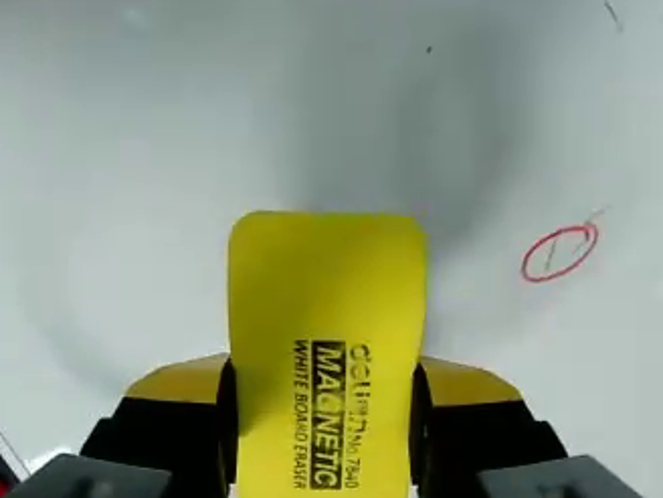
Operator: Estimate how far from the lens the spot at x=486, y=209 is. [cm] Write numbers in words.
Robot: Seventeen centimetres
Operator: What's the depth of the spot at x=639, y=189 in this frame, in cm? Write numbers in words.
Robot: Seventeen centimetres
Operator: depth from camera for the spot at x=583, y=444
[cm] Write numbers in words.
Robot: Eighteen centimetres
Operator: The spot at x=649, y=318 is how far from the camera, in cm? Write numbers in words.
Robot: Seventeen centimetres
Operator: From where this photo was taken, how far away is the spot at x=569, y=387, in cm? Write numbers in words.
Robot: Eighteen centimetres
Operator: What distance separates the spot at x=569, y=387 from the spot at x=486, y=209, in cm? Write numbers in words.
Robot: Ten centimetres
